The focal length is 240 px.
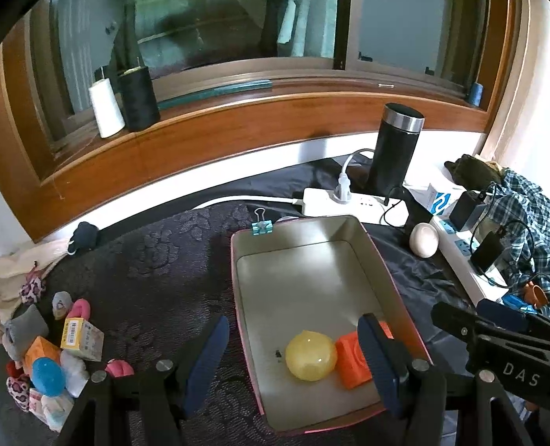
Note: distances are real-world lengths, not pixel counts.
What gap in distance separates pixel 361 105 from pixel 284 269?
0.413m

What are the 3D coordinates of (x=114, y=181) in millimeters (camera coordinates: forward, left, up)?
(373, 295, 86)

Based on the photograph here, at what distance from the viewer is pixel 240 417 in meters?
0.193

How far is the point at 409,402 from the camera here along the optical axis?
0.051m

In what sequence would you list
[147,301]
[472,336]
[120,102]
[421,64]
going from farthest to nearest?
1. [421,64]
2. [120,102]
3. [147,301]
4. [472,336]

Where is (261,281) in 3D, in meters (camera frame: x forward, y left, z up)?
(0.315, 0.019, -0.078)

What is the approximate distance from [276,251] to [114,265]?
27.6 centimetres

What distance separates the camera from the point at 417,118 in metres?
0.298

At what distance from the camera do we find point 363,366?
18.4 centimetres

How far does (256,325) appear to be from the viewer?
10.69 inches

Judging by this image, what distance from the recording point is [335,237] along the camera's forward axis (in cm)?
35.7

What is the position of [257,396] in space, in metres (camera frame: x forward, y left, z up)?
(0.168, 0.018, -0.148)

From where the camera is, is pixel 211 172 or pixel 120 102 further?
pixel 211 172

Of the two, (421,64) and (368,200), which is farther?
(421,64)

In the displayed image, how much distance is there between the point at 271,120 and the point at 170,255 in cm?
30.4

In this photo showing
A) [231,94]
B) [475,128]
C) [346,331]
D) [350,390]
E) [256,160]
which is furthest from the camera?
[475,128]

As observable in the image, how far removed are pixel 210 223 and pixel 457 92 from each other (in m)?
1.032

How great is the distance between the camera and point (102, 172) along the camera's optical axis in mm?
348

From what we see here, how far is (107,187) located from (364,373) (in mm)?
488

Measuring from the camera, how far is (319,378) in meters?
0.194

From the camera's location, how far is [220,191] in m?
0.460

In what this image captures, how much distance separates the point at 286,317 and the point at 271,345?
41mm

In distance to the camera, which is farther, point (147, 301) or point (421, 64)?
point (421, 64)
